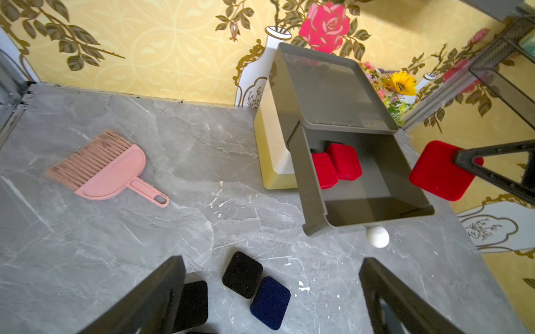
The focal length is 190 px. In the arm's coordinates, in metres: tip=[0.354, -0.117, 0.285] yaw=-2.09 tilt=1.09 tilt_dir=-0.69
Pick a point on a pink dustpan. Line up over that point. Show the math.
Pink dustpan: pixel (106, 170)
Spot straight below the gripper: (218, 287)
Offset right in the image ≈ -0.229 m
Offset up in the image ≈ 0.170 m
Image right, in the arm's axes = (cos(yaw), sin(yaw)) = (cos(-2.09), sin(-2.09)) = (-0.496, -0.868)
Image up, in the arm's axes = (-sin(yaw), cos(yaw)) = (0.868, -0.496)
Move = offset right · image right + offset up · image up = -0.229 · (-0.496, -0.868) + 0.170 · (0.868, -0.496) = (0.261, 0.114) m
Goal = tip + move = (0.354, -0.117) + (0.261, 0.114) = (0.615, -0.003) m
Distance to move = √(0.261² + 0.114²) = 0.285 m
Lined up before the move (within 0.02 m)? 0.285 ≥ 0.02, so no
